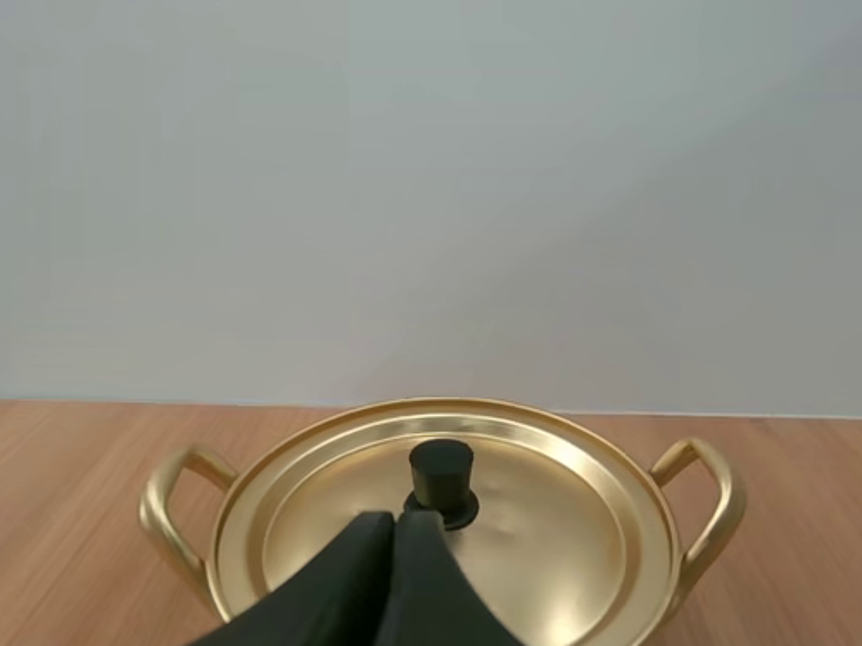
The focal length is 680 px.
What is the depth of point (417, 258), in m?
0.399
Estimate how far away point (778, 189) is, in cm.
38.2
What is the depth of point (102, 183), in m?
0.375
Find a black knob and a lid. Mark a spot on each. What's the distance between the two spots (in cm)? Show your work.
Black knob: at (443, 462), depth ≈ 23.6 cm
Lid: at (560, 527), depth ≈ 24.8 cm
Gap in the image plane ≈ 5.0 cm
Depth gap = 24.8 − 23.6 = 1.2 cm
Distance = √(gap in the image plane² + depth gap²) = √(5.0² + 1.2²) = 5.1 cm
